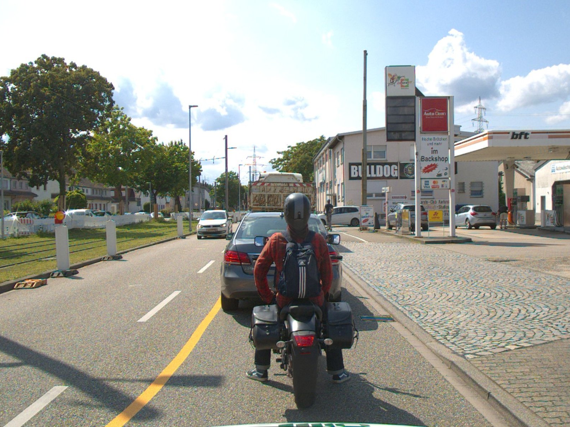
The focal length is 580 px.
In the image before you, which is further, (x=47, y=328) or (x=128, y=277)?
(x=128, y=277)

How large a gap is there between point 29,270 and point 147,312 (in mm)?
7576

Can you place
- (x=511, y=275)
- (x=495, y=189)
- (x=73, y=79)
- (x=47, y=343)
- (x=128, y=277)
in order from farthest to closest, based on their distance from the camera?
(x=495, y=189) > (x=73, y=79) > (x=128, y=277) > (x=511, y=275) > (x=47, y=343)

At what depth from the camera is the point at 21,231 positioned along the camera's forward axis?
3359 cm

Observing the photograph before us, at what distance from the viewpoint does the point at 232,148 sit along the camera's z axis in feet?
229

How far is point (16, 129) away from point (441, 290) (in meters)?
36.4

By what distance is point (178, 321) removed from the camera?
8.00 m

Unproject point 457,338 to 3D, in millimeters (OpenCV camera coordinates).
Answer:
(2031, 1404, 6764)

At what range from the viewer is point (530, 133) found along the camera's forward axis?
28445mm

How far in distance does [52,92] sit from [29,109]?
189 cm

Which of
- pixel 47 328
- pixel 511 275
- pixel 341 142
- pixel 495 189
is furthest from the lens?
pixel 495 189

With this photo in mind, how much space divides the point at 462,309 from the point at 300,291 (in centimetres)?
481

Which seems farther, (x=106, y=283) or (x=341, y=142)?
(x=341, y=142)

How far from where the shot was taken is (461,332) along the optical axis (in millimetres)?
7125

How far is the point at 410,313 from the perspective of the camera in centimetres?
845

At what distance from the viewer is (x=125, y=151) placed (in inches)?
2248

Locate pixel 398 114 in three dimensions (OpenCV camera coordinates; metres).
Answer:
(5.04, -4.18, 25.44)

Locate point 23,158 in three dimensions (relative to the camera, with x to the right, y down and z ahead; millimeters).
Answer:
(-17136, -3406, 37922)

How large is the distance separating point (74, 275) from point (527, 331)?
1108 cm

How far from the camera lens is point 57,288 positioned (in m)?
12.1

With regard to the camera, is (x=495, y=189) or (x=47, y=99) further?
(x=495, y=189)

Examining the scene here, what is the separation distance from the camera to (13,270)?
52.0ft

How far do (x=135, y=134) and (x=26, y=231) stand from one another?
24821 mm
